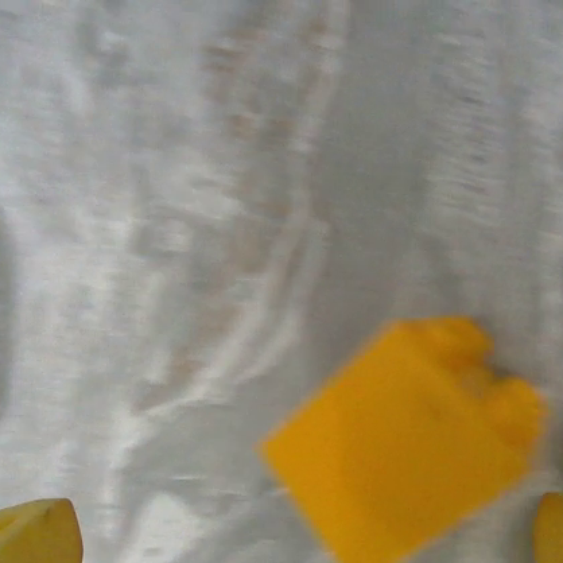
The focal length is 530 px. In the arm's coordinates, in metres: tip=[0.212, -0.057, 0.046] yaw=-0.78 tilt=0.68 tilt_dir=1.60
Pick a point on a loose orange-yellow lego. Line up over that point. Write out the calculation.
Loose orange-yellow lego: pixel (402, 437)
Where the gripper would land: (319, 515)
Gap right in the picture ≈ 0.016 m
Gap up in the picture ≈ 0.016 m
Picture right, in the arm's axes = (cos(yaw), sin(yaw)) = (cos(-0.78), sin(-0.78)) = (0.711, -0.703)
Picture up, in the arm's axes = (-sin(yaw), cos(yaw)) = (0.703, 0.711)
Move = gap right × picture right + gap up × picture up = 0.016 × (0.711, -0.703) + 0.016 × (0.703, 0.711) = (0.023, 0.000) m
Goal = tip + move = (0.212, -0.057) + (0.023, 0.000) = (0.235, -0.057) m
Length of the move = √(0.023² + 0.000²) = 0.023 m
Lined up before the move (within 0.02 m)? 0.023 ≥ 0.02, so no
